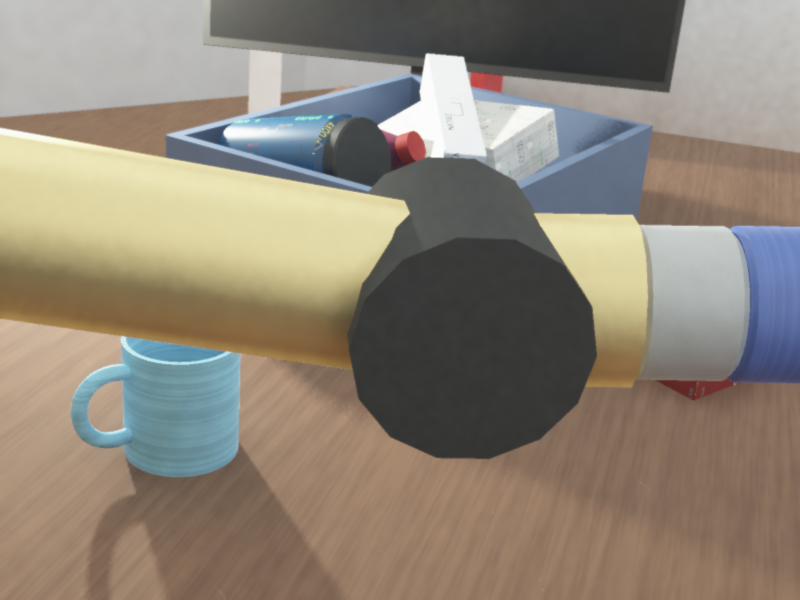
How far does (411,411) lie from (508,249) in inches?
2.85

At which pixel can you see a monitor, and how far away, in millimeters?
[469, 32], 1351 millimeters

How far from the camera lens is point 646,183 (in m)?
1.37

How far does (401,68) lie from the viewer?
5.10 m

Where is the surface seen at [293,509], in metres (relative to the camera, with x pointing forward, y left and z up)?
(0.673, 0.065, -0.127)

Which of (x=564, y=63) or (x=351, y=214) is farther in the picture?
(x=564, y=63)

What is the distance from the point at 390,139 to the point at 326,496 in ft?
1.40

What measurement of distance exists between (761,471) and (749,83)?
355.2 cm

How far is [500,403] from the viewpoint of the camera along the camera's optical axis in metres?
0.42

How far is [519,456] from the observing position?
0.75m

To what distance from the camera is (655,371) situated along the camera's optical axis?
437 mm

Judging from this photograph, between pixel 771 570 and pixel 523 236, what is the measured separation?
358 millimetres

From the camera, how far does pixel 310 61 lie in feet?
15.70

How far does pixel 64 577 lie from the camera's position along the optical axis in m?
0.60

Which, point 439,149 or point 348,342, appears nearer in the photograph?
point 348,342

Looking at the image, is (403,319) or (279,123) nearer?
(403,319)

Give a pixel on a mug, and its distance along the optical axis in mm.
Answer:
(168, 407), 675 mm

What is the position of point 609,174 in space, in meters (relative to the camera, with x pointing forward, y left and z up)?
(1.075, -0.204, 0.122)

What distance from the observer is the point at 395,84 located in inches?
49.07
